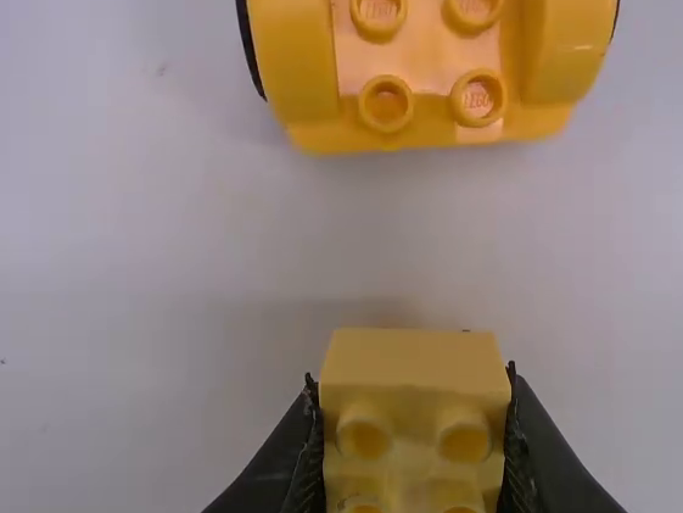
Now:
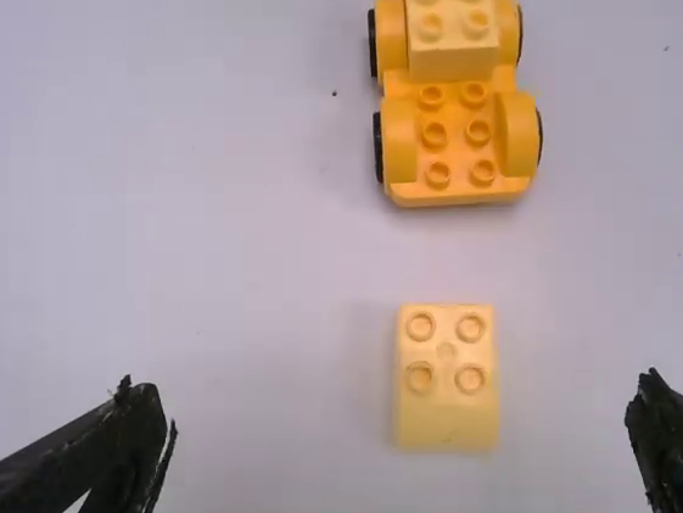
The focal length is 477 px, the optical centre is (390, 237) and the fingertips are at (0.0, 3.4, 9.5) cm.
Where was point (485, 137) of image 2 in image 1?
[487, 14]
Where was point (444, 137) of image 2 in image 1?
[398, 10]
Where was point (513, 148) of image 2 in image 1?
[550, 43]
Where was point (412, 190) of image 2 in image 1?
[328, 139]
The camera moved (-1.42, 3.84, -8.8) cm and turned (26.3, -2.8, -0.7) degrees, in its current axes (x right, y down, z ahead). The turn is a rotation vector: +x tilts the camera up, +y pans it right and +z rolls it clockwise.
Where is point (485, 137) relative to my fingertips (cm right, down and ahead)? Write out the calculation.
Same point in image 1: (487, 14)
Lens distortion: small
Corrected for the turn = (487, 14) rotated by (-26.3, 2.8, 0.7) degrees = (503, 248)
Shift in y = 248 − 137 = 111 px
Pixels from centre = 248 − 237 = 11 px
Depth = (focal length × move down − pixels from centre × move ahead) / shift = (477 × 3.84 − 11 × (-8.8)) / 111 = (1831.68 − (-96.8)) / 111 = 1928.48 / 111 = 17.4 cm
Right of the camera = (x − centre x) × depth / focal length = (485 − 390) × 17.4 / 477 = 3.5 cm
Down from the camera = (y − centre y) × depth / focal length = (137 − 237) × 17.4 / 477 = -3.6 cm
From the fingertips = (right, down, depth) − fingertips = (3.5, -3.6, 17.4) − (0.0, 3.4, 9.5) = (3.5, -7.0, 7.9) cm
Between the fingers? no
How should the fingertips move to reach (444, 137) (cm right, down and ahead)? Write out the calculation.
Same point in image 1: (398, 10)
Lens distortion: small
Corrected for the turn = (398, 10) rotated by (-26.3, 2.8, 0.7) degrees = (421, 244)
Shift in y = 244 − 137 = 107 px
Pixels from centre = 244 − 237 = 7 px
Depth = (focal length × move down − pixels from centre × move ahead) / shift = (477 × 3.84 − 7 × (-8.8)) / 107 = (1831.68 − (-61.6)) / 107 = 1893.28 / 107 = 17.7 cm
Right of the camera = (x − centre x) × depth / focal length = (444 − 390) × 17.7 / 477 = 2.0 cm
Down from the camera = (y − centre y) × depth / focal length = (137 − 237) × 17.7 / 477 = -3.7 cm
From the fingertips = (right, down, depth) − fingertips = (2.0, -3.7, 17.7) − (0.0, 3.4, 9.5) = (2.0, -7.1, 8.2) cm
Between the fingers? no
